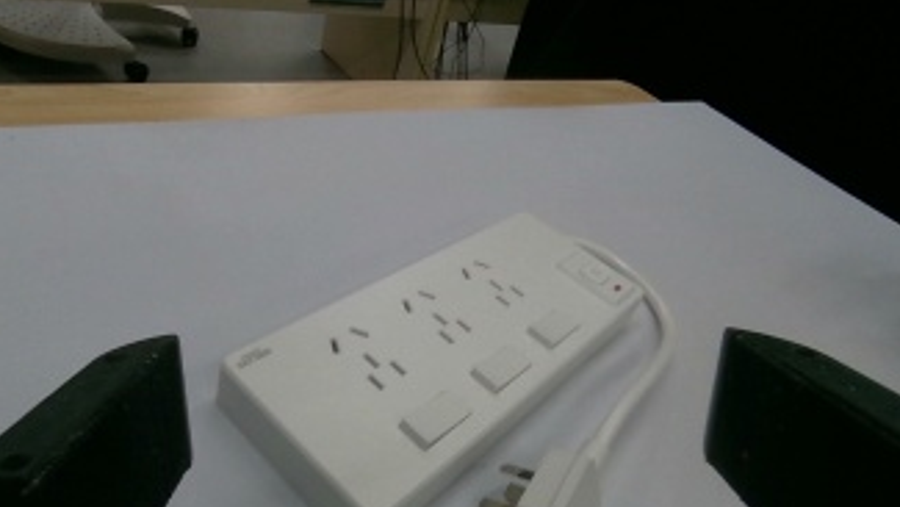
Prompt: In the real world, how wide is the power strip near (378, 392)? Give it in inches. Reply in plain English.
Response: From the image, the width of the power strip near (378, 392) is estimated at 3.4 in.

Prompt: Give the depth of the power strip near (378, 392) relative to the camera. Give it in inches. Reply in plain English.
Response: The power strip near (378, 392) has a depth from the camera of 9.1 in.

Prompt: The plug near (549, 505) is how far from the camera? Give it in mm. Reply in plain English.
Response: Seen from the camera, the plug near (549, 505) lies at a depth of 202 mm.

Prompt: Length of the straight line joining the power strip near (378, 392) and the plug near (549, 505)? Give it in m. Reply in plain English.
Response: As the crow flies, the power strip near (378, 392) to the plug near (549, 505) is 0.074 m.

